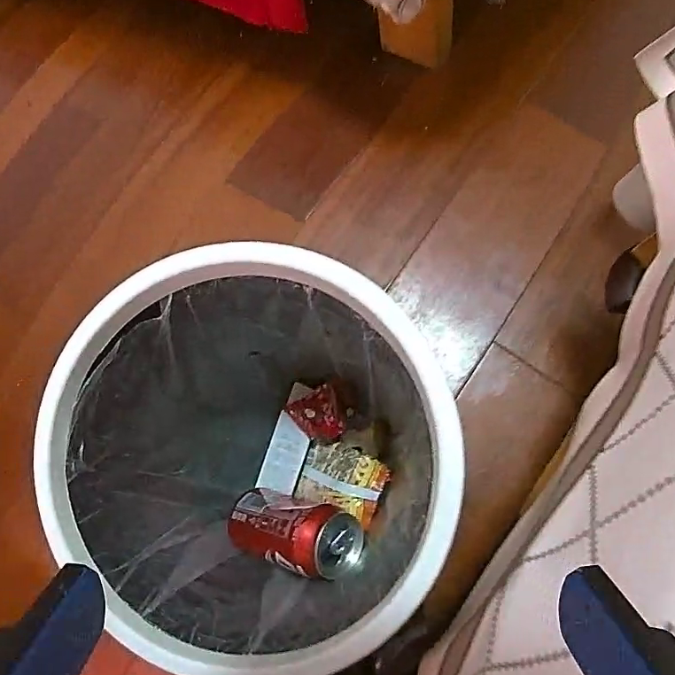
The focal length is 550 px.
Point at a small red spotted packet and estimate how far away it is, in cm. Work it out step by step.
Pixel: (320, 407)
Edges: (314, 384), (319, 441)
Span in the image = sqrt((319 - 314)**2 + (441 - 384)**2) = 57 px
Actual span ~ 5.2 cm
Depth = focal length * actual span / span in the image = 550 * 5.2 / 57 = 50.2 cm
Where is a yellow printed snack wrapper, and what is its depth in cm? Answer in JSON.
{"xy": [346, 477], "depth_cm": 47.2}
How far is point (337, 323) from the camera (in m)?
0.338
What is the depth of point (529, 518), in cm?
27.5
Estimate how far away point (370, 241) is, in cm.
57.6
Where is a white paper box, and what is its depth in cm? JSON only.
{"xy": [284, 455], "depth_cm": 51.2}
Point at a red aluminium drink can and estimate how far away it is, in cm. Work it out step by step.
Pixel: (298, 539)
Edges: (286, 570), (304, 500)
Span in the image = sqrt((304 - 286)**2 + (570 - 500)**2) = 72 px
Actual span ~ 5.6 cm
Depth = focal length * actual span / span in the image = 550 * 5.6 / 72 = 42.8 cm
